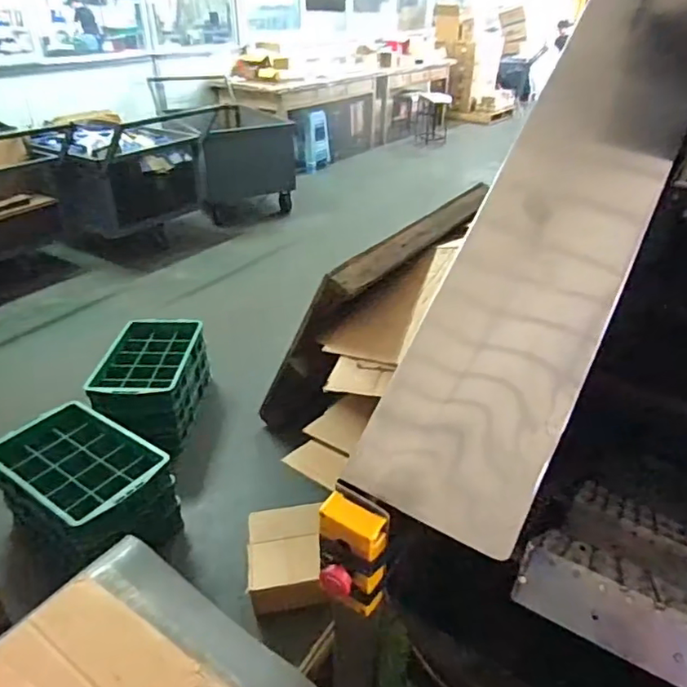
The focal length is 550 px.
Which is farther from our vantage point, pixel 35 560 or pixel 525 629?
pixel 35 560

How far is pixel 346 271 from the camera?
5.455ft

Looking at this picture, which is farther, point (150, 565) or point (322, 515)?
point (150, 565)

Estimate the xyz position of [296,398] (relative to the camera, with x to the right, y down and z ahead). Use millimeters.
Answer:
(-165, 193, 1935)

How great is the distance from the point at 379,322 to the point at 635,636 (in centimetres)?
119.6

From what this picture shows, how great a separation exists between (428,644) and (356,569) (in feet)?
0.663

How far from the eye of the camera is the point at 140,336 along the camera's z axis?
7.405 feet

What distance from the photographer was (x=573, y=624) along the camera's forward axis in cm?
62.6

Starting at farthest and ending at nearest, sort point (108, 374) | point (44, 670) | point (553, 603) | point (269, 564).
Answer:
point (108, 374)
point (269, 564)
point (553, 603)
point (44, 670)

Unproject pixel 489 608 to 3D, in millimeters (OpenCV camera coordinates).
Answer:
(191, 345, 718)

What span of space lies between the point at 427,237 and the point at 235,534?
1.130m

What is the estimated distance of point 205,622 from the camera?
63.3 cm

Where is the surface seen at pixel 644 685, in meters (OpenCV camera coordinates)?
(0.345, 0.392, 0.631)

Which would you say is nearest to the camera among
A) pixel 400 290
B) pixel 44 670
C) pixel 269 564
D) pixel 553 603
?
pixel 44 670

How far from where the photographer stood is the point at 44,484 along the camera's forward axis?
1556mm

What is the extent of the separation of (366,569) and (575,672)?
294 millimetres

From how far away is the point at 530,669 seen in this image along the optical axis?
681mm

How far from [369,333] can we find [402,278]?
0.247m

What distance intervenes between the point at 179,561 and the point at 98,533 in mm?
266

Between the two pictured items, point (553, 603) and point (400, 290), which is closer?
point (553, 603)

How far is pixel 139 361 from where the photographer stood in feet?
6.912

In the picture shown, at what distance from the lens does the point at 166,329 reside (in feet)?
7.476

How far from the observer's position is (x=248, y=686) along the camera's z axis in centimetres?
56.4
